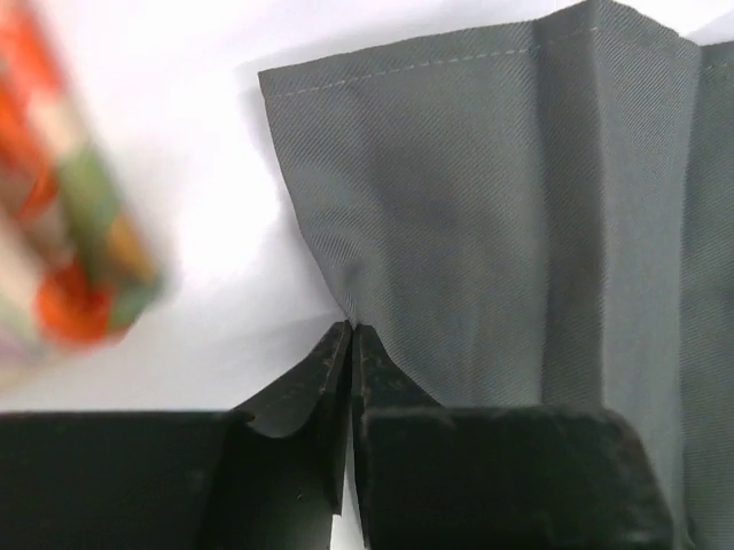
What's the camera's distance to the spot at pixel (371, 478)? Answer: 0.031m
Camera-to-spot at pixel (631, 134) range? Answer: 0.129m
Please give distance of the spot at pixel (631, 134) from the spot at pixel (591, 382). Answer: 0.076m
From the camera, how far is the spot at pixel (151, 264)? Answer: 0.147m
what depth is the spot at pixel (235, 322) at Answer: 0.154m
